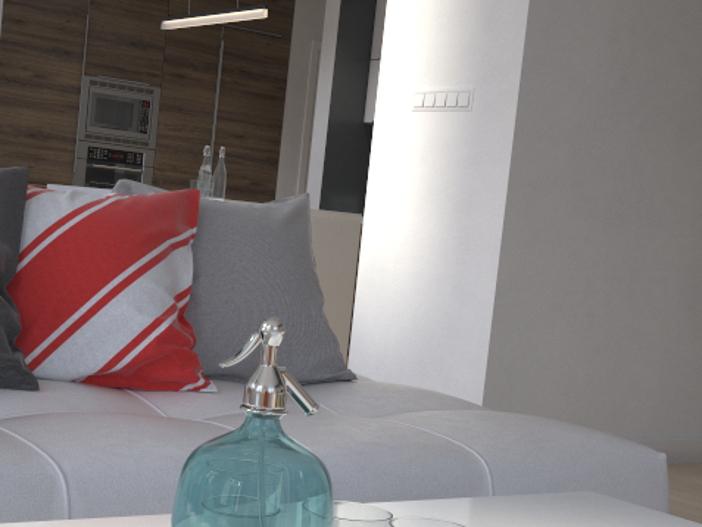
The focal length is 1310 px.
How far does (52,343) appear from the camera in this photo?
2439 millimetres

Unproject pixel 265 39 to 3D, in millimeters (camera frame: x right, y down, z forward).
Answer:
(-622, -1622, 9531)

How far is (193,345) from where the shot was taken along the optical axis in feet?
8.57

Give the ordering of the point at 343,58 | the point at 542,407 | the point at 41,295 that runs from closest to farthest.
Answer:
1. the point at 41,295
2. the point at 542,407
3. the point at 343,58

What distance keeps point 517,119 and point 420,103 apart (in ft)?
1.60

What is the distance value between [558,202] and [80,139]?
15.8 feet

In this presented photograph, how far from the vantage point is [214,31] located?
925 cm

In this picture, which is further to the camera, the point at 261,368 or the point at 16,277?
the point at 16,277

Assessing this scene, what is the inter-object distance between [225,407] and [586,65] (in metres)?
2.59

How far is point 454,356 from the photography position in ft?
15.1

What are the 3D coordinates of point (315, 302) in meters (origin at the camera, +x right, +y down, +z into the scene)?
(-0.08, 0.09, 2.89)

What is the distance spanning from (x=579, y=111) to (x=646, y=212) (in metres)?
0.53

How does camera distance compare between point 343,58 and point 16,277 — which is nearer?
point 16,277

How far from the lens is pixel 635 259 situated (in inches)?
193

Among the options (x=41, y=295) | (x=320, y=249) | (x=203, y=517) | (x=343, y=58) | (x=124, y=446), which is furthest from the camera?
(x=343, y=58)

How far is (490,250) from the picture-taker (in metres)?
4.49

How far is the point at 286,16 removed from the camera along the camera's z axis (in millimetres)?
9627

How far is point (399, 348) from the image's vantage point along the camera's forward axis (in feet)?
15.8

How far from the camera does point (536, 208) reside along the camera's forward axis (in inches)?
179

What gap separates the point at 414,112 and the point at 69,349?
8.60ft

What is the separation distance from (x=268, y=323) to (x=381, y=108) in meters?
4.03

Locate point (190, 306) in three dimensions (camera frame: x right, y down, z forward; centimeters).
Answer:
(-34, 9, 271)
